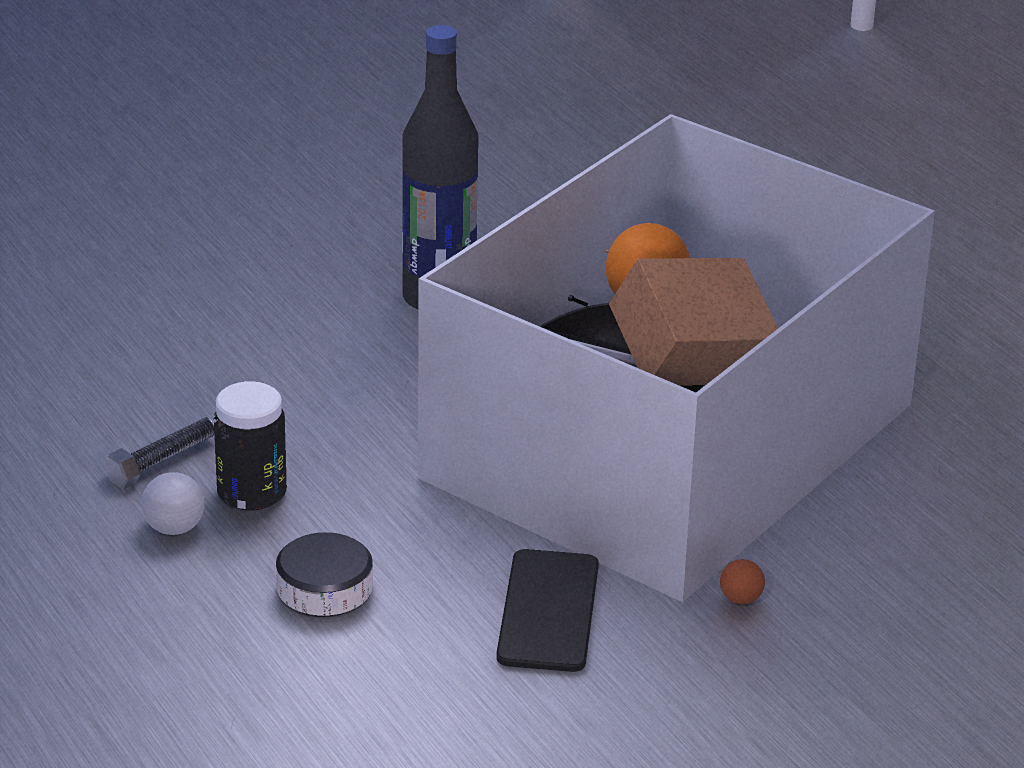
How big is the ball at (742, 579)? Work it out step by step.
True size ~ 3.9 cm
Opposite edges: (742, 559), (742, 603)
Size in pixels = 603 - 559 = 44 px
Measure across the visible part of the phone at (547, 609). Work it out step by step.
True size ~ 7.6 cm
Opposite edges: (505, 604), (591, 615)
Size in pixels = sqrt((591 - 505)**2 + (615 - 604)**2) = 87 px
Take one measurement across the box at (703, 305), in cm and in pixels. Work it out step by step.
True size ~ 13.3 cm
Opposite edges: (627, 343), (754, 281)
Size in pixels = sqrt((754 - 627)**2 + (343 - 281)**2) = 141 px
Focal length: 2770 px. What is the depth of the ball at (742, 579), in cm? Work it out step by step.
Distance = focal length * true size / size in pixels = 2770 * 3.9 / 44 = 245.5 cm
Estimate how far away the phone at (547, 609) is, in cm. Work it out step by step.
Distance = focal length * true size / size in pixels = 2770 * 7.6 / 87 = 242.0 cm
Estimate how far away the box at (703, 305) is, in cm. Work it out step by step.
Distance = focal length * true size / size in pixels = 2770 * 13.3 / 141 = 261.3 cm
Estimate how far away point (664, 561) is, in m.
2.448
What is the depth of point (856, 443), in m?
2.649
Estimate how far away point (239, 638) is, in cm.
240.1
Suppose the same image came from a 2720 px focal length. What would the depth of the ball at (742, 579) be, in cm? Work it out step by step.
Distance = focal length * true size / size in pixels = 2720 * 3.9 / 44 = 241.1 cm
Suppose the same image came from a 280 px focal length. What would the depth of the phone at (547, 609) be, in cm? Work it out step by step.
Distance = focal length * true size / size in pixels = 280 * 7.6 / 87 = 24.5 cm
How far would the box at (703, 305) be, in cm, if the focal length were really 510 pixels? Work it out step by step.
Distance = focal length * true size / size in pixels = 510 * 13.3 / 141 = 48.1 cm
